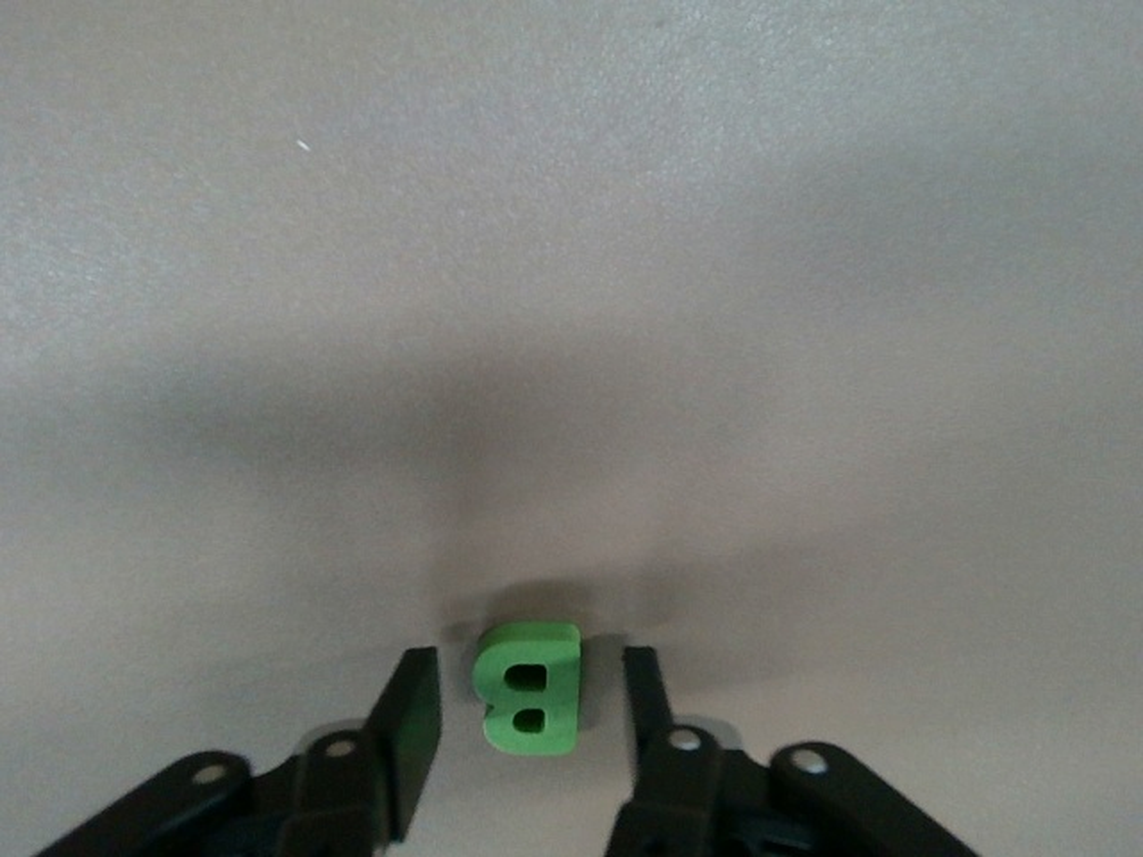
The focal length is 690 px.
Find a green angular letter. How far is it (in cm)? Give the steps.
Pixel: (525, 670)
Endpoints: (526, 622), (526, 754)
Size in pixels = 754 - 622 = 132 px
Real size ≈ 3.1 cm
Depth = focal length * real size / size in pixels = 690 * 3.1 / 132 = 16.2 cm
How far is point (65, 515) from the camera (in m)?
0.150
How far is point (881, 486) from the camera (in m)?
0.156
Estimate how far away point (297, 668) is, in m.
0.162
